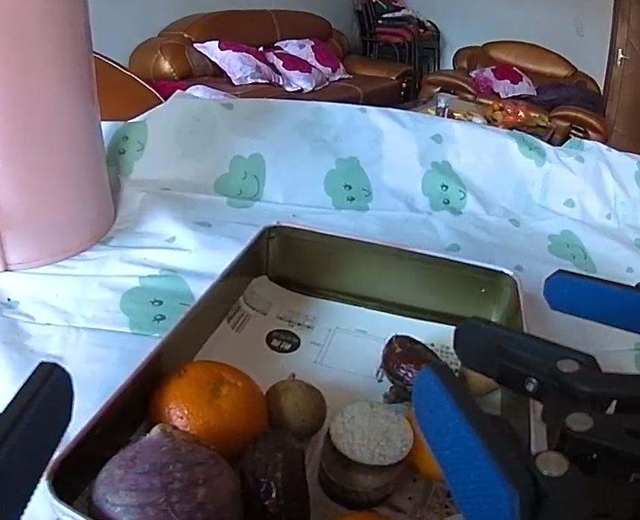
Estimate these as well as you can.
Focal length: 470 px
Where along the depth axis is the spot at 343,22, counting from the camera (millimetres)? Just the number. 4145
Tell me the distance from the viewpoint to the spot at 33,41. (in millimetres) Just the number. 227
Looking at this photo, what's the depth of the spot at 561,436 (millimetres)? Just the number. 91
